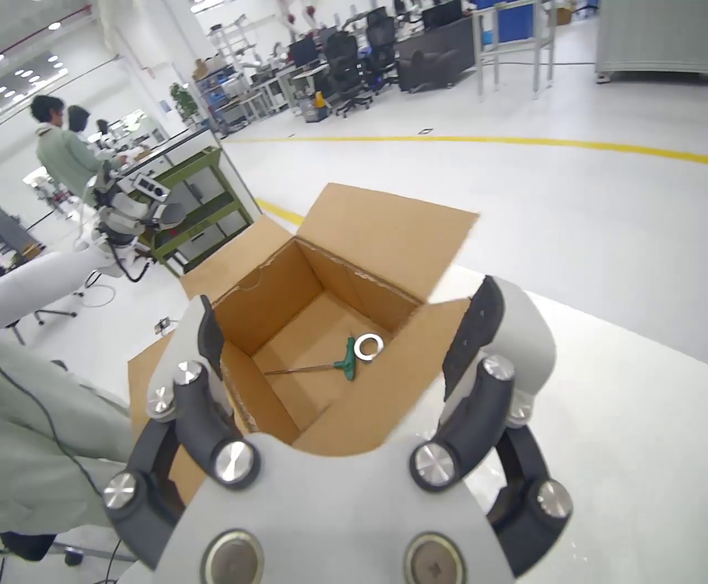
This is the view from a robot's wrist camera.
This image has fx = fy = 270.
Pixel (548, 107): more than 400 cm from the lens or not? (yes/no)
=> no
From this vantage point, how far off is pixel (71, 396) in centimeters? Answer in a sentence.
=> It's 58 cm away.
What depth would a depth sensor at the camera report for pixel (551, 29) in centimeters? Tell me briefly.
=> 197 cm from the camera.
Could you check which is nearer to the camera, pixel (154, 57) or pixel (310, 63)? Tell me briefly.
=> Pixel (310, 63), I think.
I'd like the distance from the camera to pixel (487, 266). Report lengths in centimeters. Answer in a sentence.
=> Its depth is about 123 cm.
